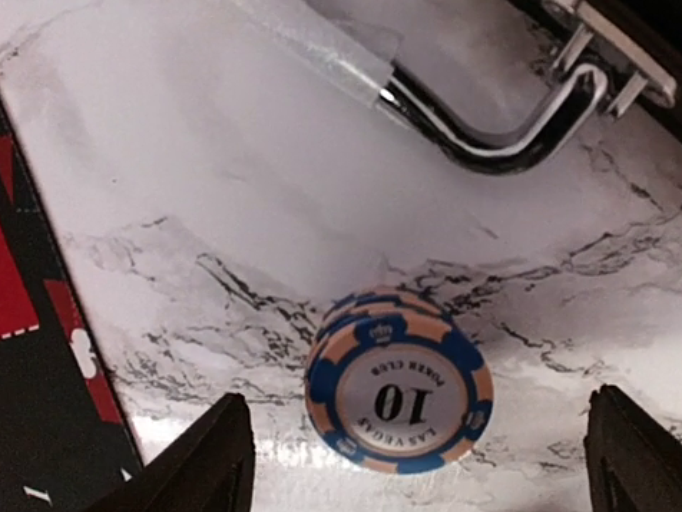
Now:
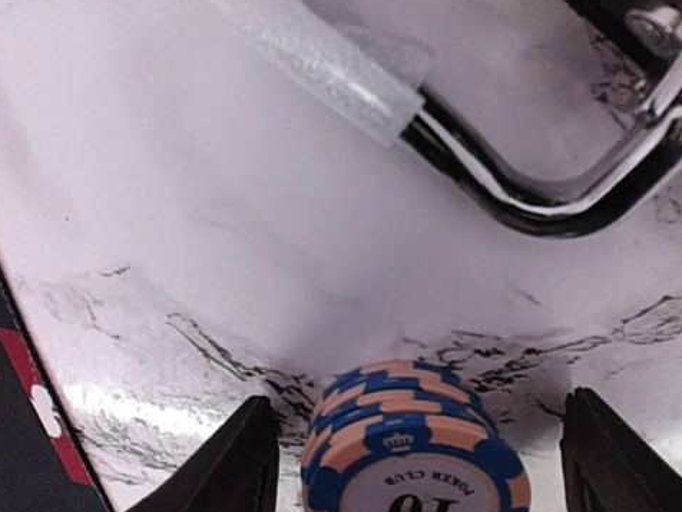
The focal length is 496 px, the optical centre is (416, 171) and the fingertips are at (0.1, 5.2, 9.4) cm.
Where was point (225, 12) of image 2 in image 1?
[249, 13]
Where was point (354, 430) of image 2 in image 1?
[346, 328]
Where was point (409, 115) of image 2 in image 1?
[384, 81]
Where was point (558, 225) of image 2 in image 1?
[501, 164]
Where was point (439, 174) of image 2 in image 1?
[408, 127]
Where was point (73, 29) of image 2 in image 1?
[123, 30]
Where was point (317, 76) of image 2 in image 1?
[318, 57]
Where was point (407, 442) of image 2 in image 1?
[387, 333]
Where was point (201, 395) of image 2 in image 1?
[222, 325]
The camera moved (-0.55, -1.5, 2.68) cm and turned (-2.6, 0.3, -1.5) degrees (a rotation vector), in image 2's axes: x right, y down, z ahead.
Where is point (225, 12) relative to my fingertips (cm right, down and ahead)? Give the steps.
Match in image 1: (249, 13)
Lens distortion: large, but it has little effect on this depth
Without the rotation = (249, 13) rotated by (2.6, -0.3, 1.5) degrees = (248, -17)
Parallax in y = -17 - 12 = -29 px
Pixels from centre = -17 - 171 = -188 px
Depth = (focal length * move down - pixels from centre * move ahead) / parallax = (496 * (-1.5) - (-188) * 2.68) / (-29) = (-744 - (-503.84)) / (-29) = -240.16 / (-29) = 8.3 cm
Right of the camera ~ -3.5 cm
Down from the camera ~ -2.9 cm
From the fingertips = (right, down, depth) - fingertips = (-3.5, -2.9, 8.3) - (0.1, 5.2, 9.4) = (-3.6, -8.1, -1.1) cm
If I closed now, would that point be between the fingertips? no
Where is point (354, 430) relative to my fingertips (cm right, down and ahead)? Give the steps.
Match in image 1: (346, 328)
Lens distortion: too large to triangulate
Estimated depth ~ 7.4 cm
Right of the camera ~ -1.0 cm
Down from the camera ~ 4.3 cm
From the fingertips = (right, down, depth) - fingertips = (-1.0, 4.3, 7.4) - (0.1, 5.2, 9.4) = (-1.1, -0.9, -2.0) cm
If I closed now, would that point be between the fingertips? maybe
